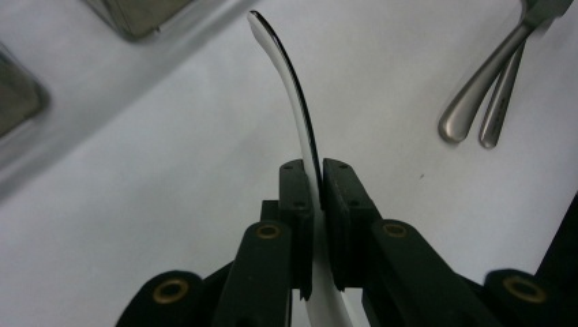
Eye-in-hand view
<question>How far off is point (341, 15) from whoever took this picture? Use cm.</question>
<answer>19.1</answer>
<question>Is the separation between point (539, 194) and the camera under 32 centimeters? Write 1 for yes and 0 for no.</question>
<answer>1</answer>
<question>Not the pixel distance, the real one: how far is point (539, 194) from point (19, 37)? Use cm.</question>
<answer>31.7</answer>
